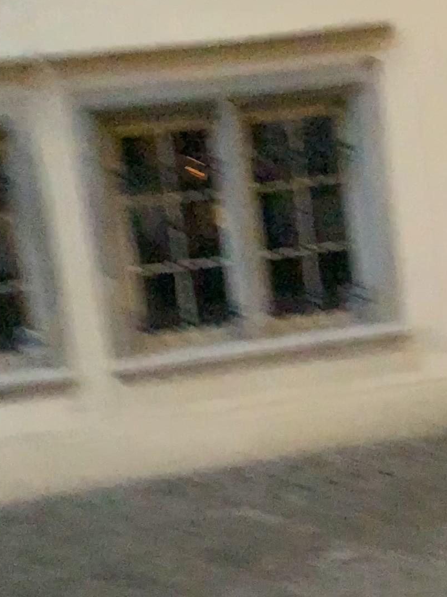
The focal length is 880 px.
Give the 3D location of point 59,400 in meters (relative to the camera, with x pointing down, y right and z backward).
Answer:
(0.58, -0.93, -5.01)

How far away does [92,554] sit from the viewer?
12.3ft

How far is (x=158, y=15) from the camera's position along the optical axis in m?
4.87

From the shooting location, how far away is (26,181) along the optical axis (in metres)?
4.85

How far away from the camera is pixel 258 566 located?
135 inches

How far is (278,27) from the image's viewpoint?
16.1 feet

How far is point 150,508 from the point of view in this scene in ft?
15.1

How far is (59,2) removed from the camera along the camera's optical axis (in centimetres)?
481

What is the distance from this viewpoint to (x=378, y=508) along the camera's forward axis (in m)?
3.99

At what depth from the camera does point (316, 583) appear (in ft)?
10.6
